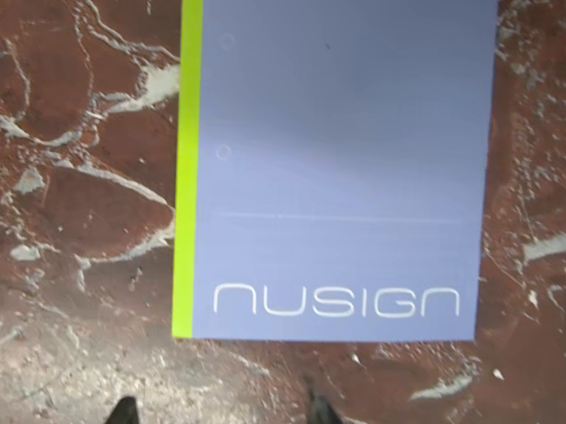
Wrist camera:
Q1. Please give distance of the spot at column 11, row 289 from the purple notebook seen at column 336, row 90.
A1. 18 centimeters

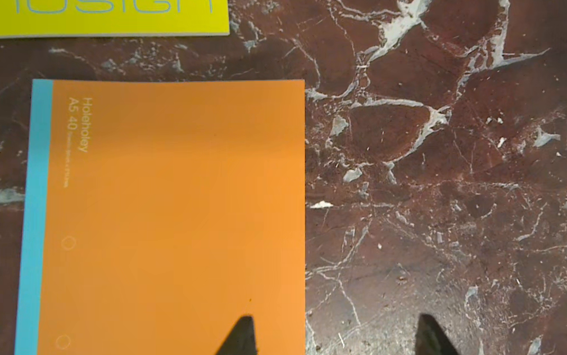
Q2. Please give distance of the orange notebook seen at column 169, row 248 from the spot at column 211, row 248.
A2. 2 centimeters

